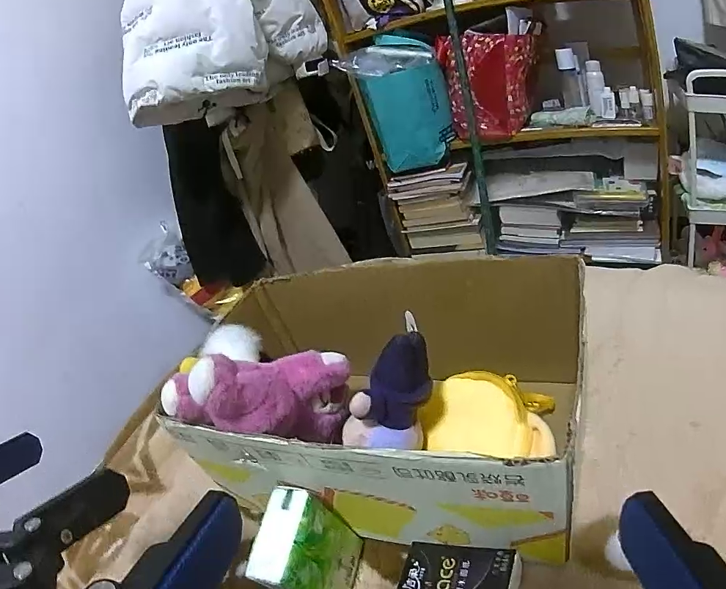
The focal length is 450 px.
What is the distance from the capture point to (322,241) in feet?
3.931

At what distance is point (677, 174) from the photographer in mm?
759

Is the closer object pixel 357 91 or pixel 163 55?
pixel 163 55

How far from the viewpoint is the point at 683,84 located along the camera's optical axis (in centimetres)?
59.7

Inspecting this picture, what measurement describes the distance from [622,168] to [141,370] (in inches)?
54.74

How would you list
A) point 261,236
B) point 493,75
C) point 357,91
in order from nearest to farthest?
1. point 493,75
2. point 357,91
3. point 261,236

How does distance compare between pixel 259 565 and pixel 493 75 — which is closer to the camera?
pixel 259 565

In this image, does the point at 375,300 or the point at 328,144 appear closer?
the point at 375,300

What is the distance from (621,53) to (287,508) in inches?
47.42

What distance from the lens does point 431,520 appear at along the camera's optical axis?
0.205m

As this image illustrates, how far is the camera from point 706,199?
2.226 ft

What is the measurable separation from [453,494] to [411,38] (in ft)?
3.262

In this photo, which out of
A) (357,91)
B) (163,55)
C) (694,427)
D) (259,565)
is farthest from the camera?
(357,91)

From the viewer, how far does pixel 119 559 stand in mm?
311

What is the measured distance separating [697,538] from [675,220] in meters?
0.954

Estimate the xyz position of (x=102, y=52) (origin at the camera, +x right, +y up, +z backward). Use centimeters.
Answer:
(-78.4, 73.5, -103.0)

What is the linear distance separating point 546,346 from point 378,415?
0.440ft

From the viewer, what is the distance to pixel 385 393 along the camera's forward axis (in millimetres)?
225

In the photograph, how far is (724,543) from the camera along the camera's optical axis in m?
0.164

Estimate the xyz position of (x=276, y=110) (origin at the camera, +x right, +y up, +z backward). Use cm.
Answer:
(-23.2, 47.4, -108.4)

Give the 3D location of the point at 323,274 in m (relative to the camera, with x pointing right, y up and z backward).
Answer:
(-0.029, 0.015, -0.329)

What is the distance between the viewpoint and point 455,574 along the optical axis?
7.87 inches

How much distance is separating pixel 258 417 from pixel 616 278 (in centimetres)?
37.1
